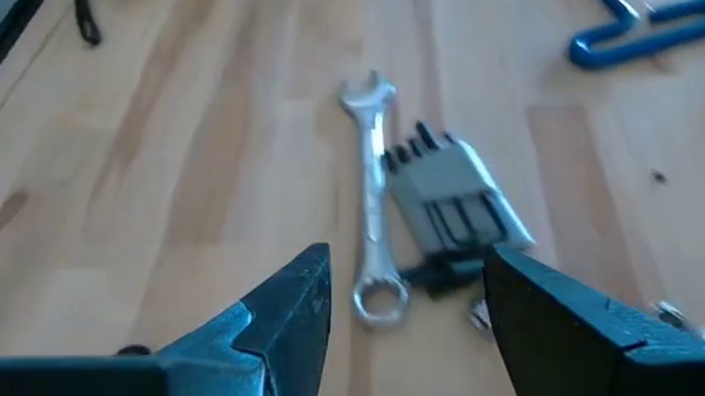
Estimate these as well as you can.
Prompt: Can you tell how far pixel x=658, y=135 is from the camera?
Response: 8.5 in.

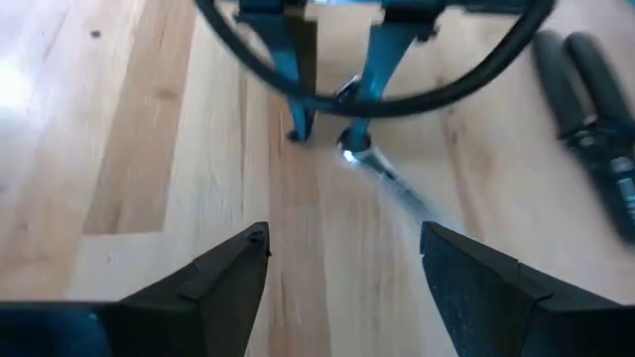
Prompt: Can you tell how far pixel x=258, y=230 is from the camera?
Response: 3.8 in.

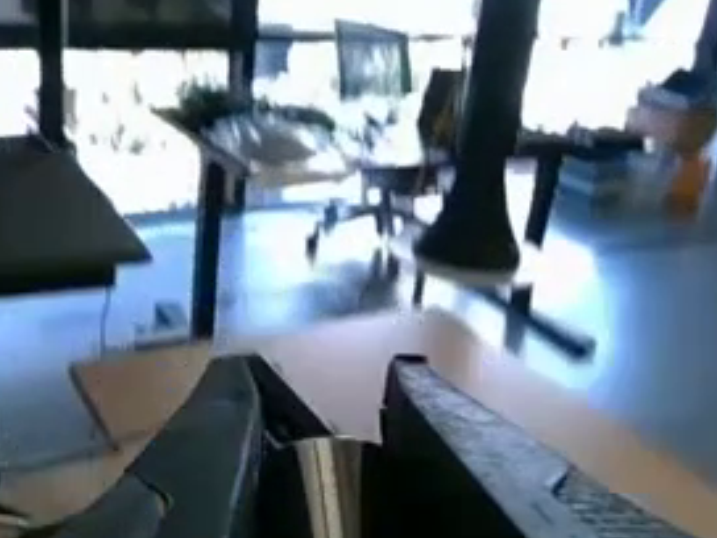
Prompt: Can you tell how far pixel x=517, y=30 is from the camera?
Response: 74.6 in.

